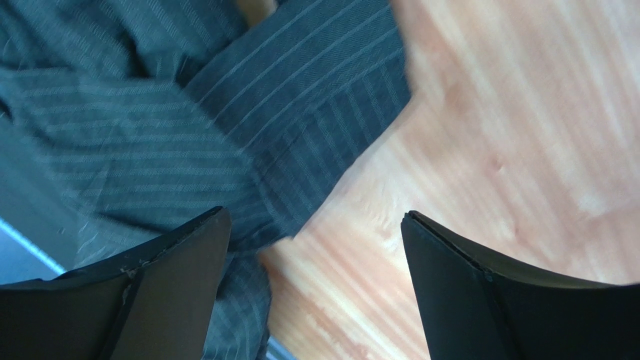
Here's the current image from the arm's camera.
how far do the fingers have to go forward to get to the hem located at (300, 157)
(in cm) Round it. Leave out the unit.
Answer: 6
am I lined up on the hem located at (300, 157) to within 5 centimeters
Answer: Yes.
